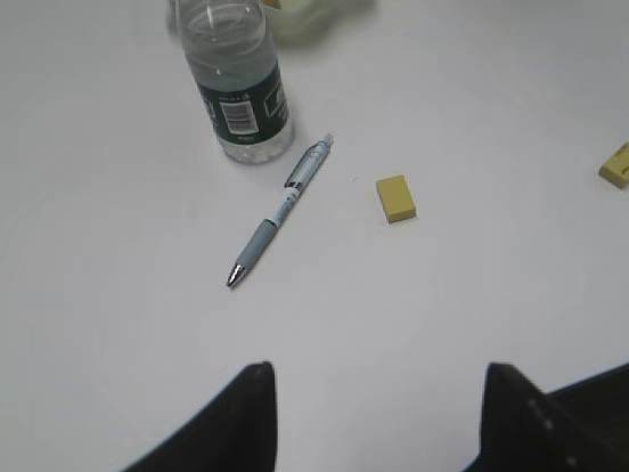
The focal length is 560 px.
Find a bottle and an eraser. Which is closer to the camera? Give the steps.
Bottle: at (226, 37), depth ≈ 35.2 cm
Eraser: at (393, 190), depth ≈ 40.8 cm
Comparison: 35.2 < 40.8
Closer: bottle
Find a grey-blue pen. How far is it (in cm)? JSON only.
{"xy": [317, 153], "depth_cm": 43.5}
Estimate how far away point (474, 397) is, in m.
0.34
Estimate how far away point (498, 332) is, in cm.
36.0
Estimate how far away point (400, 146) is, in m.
0.44
